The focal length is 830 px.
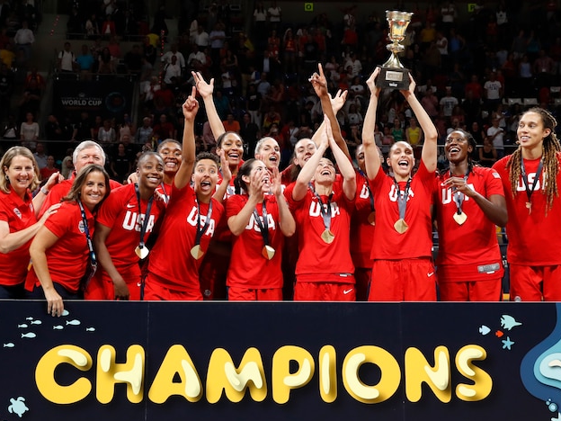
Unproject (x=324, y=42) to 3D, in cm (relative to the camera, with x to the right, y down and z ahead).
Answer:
(113, -434, 2136)

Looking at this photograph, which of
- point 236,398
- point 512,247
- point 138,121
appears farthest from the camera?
point 138,121

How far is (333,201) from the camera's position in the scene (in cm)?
690

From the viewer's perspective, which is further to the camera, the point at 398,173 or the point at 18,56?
the point at 18,56

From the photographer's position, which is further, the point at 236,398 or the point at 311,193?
the point at 311,193

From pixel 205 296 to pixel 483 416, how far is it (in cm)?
256

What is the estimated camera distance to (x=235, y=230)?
653 centimetres

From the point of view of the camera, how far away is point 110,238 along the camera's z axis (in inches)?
259

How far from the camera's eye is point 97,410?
578 centimetres

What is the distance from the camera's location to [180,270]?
6.63 m

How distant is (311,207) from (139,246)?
143cm

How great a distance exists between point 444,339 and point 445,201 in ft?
4.50

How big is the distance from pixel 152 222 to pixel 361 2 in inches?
701

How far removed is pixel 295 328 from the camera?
19.4 ft

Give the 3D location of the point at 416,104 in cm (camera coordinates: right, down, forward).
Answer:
(110, -85, 663)

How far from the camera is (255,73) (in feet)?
66.9

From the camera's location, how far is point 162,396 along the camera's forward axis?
583 cm

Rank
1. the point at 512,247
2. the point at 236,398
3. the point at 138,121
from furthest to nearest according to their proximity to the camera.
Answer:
the point at 138,121, the point at 512,247, the point at 236,398

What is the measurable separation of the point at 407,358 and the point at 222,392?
1.34 meters

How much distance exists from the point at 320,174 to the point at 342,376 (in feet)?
5.68

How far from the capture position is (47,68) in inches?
854

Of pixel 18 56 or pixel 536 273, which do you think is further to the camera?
pixel 18 56

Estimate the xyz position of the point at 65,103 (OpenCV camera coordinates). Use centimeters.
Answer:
(-511, -253, 1971)
